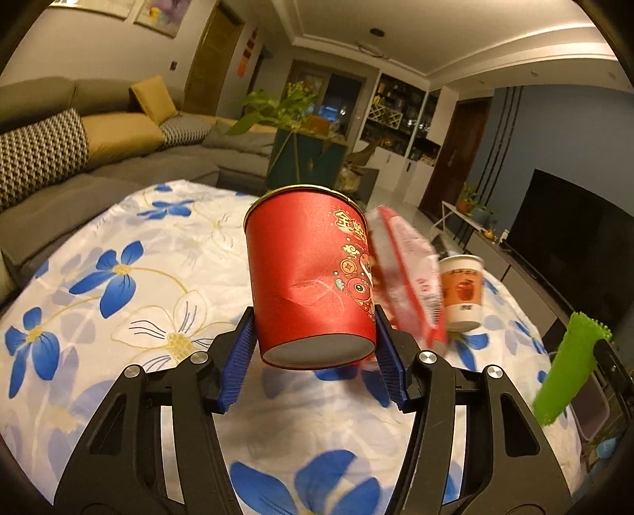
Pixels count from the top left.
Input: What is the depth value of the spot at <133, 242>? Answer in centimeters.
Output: Somewhere near 21.0 cm.
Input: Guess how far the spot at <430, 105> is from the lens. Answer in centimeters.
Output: Around 357.0 cm.
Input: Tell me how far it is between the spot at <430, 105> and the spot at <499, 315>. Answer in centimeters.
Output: Just about 477.0 cm.
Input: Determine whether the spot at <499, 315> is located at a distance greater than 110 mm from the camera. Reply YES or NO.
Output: YES
